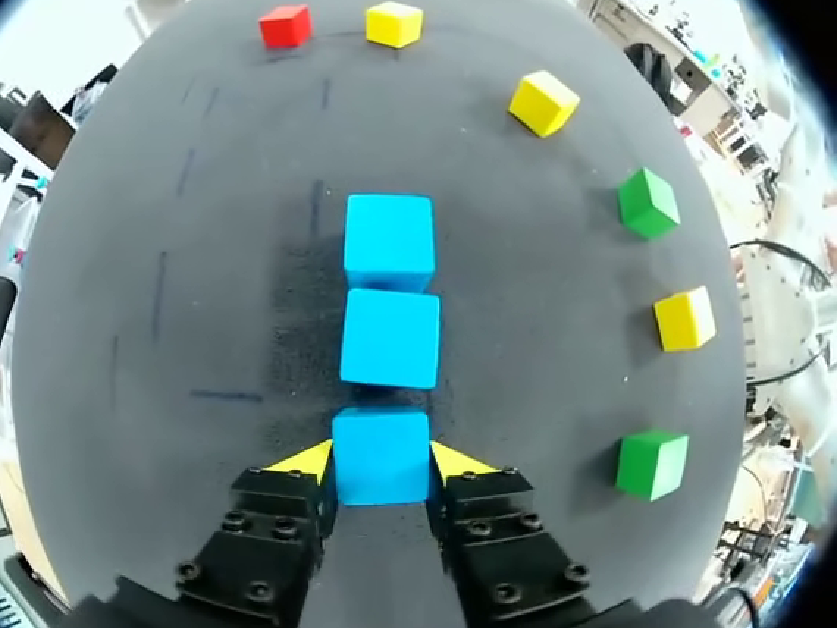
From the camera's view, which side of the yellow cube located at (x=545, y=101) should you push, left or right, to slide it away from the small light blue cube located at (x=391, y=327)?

left

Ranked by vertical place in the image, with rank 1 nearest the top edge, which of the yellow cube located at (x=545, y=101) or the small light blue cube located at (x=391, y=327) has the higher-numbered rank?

the small light blue cube

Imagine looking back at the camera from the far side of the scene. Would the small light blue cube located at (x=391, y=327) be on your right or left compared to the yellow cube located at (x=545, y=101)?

right

